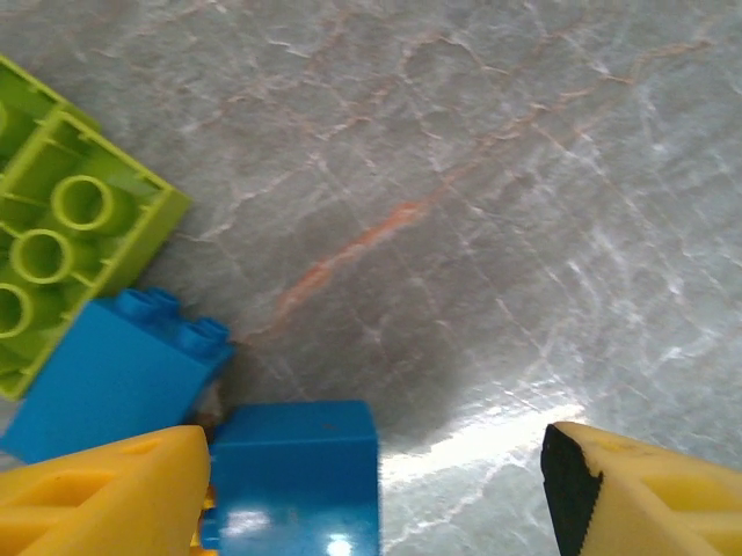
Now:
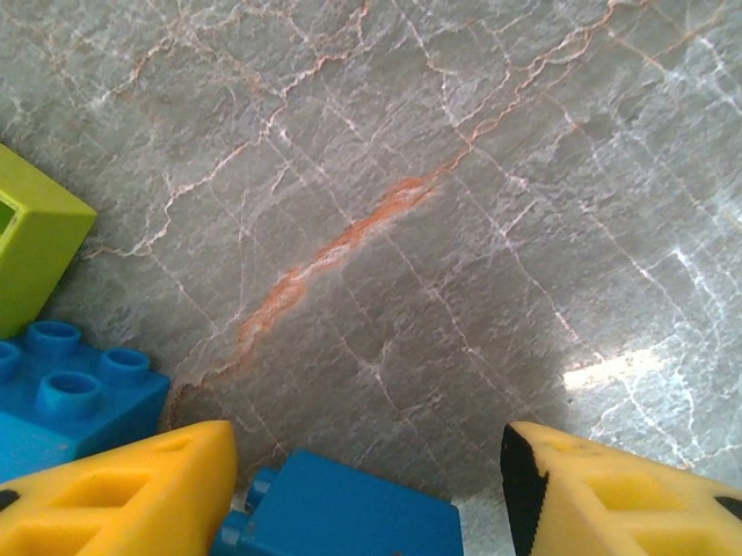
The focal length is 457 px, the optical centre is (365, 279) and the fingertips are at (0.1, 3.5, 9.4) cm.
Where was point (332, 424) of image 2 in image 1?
[342, 374]
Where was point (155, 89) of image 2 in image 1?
[233, 125]
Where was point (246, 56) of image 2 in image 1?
[300, 110]
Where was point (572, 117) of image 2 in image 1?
[511, 173]
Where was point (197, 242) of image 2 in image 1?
[253, 235]
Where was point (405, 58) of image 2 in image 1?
[408, 124]
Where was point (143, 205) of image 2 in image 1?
[214, 205]
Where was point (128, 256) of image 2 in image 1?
[198, 241]
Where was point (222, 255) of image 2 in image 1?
[270, 245]
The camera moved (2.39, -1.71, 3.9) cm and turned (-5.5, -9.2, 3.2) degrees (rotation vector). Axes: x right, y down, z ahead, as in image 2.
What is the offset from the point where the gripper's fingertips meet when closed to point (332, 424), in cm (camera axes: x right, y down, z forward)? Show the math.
Match in image 1: (342, 374)
Lens distortion: small
Corrected for the turn = (342, 374) rotated by (5.5, 9.2, -3.2) degrees = (420, 328)
Disparity in y = 328 - 424 = -96 px
Pixels from centre = 328 - 279 = 49 px
Depth = (focal length × move down - pixels from centre × move ahead) / disparity = (457 × (-1.71) - 49 × 3.9) / (-96) = (-781.47 - 191.1) / (-96) = -972.57 / (-96) = 10.1 cm
Right of the camera = (x - centre x) × depth / focal length = (332 - 365) × 10.1 / 457 = -0.7 cm
Down from the camera = (y - centre y) × depth / focal length = (424 - 279) × 10.1 / 457 = 3.2 cm
Offset = (right, down, depth) - fingertips = (-0.7, 3.2, 10.1) - (0.1, 3.5, 9.4) = (-0.8, -0.3, 0.7) cm
Would the fingertips close on that exact spot? maybe
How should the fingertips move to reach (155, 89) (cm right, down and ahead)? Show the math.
Match in image 1: (233, 125)
Lens distortion: small
Corrected for the turn = (233, 125) rotated by (5.5, 9.2, -3.2) degrees = (297, 86)
Disparity in x = 297 - 155 = 142 px
Pixels from centre = 297 - 365 = -68 px
Depth = (focal length × move right - pixels from centre × move ahead) / disparity = (457 × 2.39 - (-68) × 3.9) / 142 = (1092.23 - (-265.2)) / 142 = 1357.43 / 142 = 9.6 cm
Right of the camera = (x - centre x) × depth / focal length = (155 - 365) × 9.6 / 457 = -4.4 cm
Down from the camera = (y - centre y) × depth / focal length = (89 - 279) × 9.6 / 457 = -4.0 cm
Offset = (right, down, depth) - fingertips = (-4.4, -4.0, 9.6) - (0.1, 3.5, 9.4) = (-4.5, -7.5, 0.2) cm
Would the fingertips close on that exact spot? no
